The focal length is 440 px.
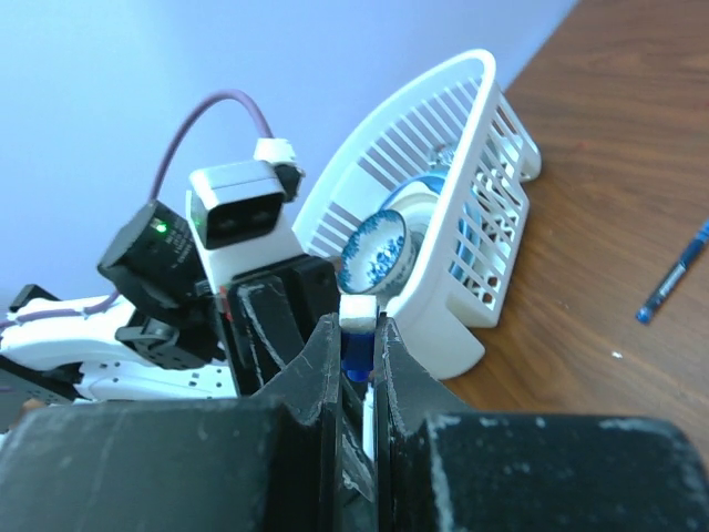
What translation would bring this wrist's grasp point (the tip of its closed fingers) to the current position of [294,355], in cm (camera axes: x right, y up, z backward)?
(-3.5, -2.5, -7.8)

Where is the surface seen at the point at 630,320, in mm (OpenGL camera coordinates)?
(241, -43, -388)

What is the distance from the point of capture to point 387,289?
20.24 inches

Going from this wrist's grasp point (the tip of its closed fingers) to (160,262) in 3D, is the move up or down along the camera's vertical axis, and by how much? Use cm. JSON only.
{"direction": "up", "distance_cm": 2.5}

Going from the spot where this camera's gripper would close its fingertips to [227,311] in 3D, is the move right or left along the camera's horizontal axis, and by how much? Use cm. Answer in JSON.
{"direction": "left", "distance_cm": 7.1}

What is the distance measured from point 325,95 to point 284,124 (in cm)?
7.9

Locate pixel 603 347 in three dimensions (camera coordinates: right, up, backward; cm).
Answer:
(21.8, -6.8, -39.4)

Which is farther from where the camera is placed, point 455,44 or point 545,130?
point 455,44

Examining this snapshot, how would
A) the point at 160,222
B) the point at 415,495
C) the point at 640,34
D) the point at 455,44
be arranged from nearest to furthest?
1. the point at 415,495
2. the point at 160,222
3. the point at 640,34
4. the point at 455,44

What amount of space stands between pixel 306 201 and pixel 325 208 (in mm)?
55

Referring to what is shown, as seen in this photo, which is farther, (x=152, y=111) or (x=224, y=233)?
(x=152, y=111)

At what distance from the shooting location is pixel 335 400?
79 millimetres

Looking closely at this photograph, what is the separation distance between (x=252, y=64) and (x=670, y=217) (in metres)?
0.57

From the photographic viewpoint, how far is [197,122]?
64.1 cm

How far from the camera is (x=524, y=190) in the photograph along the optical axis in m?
0.58

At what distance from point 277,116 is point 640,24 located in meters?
0.52

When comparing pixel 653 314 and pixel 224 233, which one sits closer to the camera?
pixel 224 233

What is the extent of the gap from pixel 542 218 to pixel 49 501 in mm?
559

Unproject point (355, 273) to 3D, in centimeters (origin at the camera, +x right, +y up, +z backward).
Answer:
(-1.1, 0.0, -58.0)

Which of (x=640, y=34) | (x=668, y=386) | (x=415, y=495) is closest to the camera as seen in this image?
(x=415, y=495)

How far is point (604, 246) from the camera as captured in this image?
0.45 metres

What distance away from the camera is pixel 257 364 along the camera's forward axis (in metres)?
0.24

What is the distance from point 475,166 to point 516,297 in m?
0.16

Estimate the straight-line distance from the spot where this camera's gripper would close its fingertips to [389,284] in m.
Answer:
0.36

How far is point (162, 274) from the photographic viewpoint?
0.912ft

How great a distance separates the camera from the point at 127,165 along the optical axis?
2.089 feet

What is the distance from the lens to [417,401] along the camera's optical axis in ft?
0.25
